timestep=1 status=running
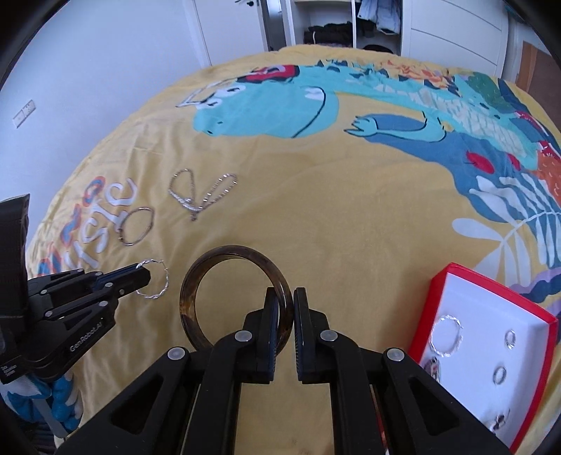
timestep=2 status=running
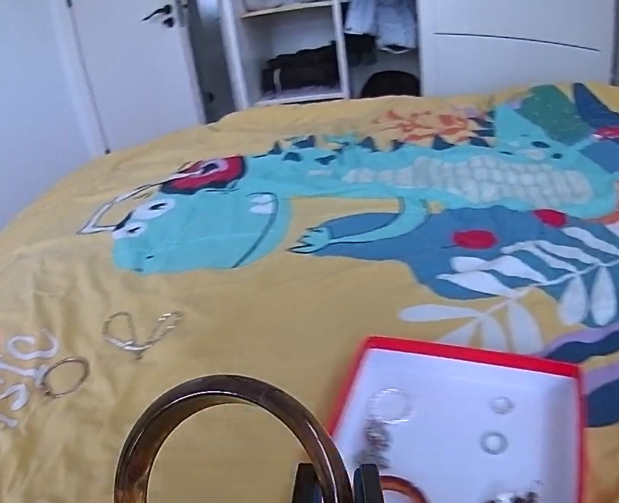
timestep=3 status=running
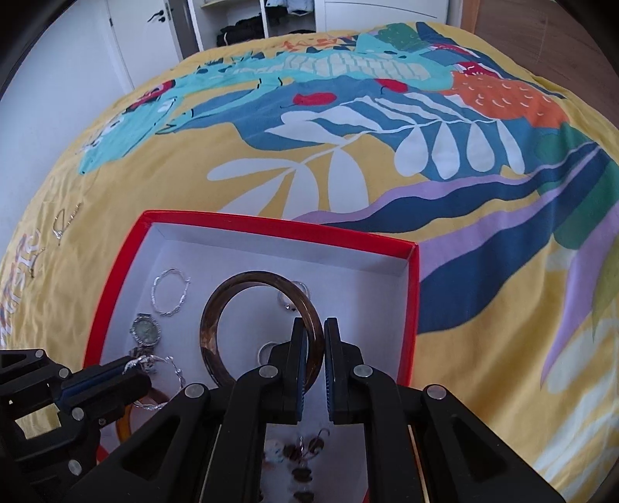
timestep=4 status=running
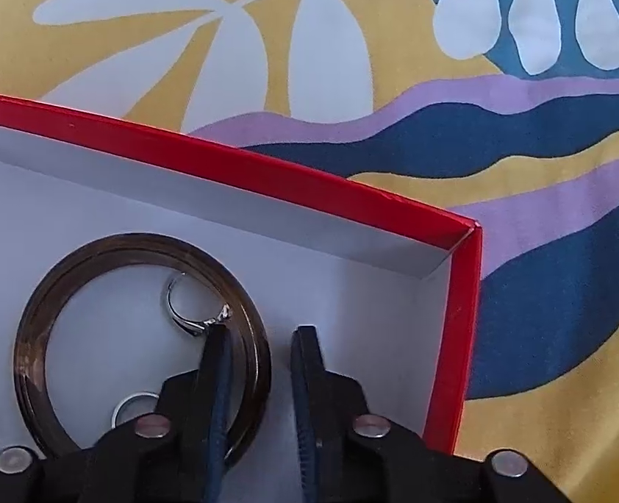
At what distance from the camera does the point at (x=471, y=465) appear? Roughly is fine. Depth: 76mm.
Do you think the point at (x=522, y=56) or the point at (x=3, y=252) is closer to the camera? The point at (x=3, y=252).
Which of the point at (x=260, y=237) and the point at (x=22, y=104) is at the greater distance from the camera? The point at (x=260, y=237) lies farther out.
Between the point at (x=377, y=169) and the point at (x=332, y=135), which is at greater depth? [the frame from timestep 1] The point at (x=332, y=135) sits farther back.
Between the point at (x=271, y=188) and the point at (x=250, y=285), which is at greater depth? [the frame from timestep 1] The point at (x=271, y=188) is further away.
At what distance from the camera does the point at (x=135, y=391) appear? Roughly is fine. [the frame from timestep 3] Close to 82mm.
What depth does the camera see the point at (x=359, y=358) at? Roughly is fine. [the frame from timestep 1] 65mm.
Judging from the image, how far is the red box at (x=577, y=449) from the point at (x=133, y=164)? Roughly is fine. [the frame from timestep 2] Around 1231mm.
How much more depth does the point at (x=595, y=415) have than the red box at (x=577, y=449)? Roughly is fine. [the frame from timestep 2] 44mm farther.
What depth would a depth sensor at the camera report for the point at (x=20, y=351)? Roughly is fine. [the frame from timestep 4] Around 112mm.
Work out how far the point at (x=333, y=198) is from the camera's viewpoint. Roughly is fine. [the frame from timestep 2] Roughly 760mm from the viewpoint.
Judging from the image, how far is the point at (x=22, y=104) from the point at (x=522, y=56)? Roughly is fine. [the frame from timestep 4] Around 201mm.
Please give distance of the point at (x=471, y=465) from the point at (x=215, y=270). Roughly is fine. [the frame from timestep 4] Roughly 84mm in a straight line.
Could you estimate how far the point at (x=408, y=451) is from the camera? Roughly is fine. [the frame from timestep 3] Somewhere near 43mm.
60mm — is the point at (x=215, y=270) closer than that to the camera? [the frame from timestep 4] No
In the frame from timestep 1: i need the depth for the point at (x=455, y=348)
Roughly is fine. Close to 132mm.
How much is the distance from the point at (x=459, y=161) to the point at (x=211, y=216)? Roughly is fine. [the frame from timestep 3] That's roughly 237mm.
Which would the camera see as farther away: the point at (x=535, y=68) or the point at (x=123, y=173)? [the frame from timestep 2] The point at (x=535, y=68) sits farther back.
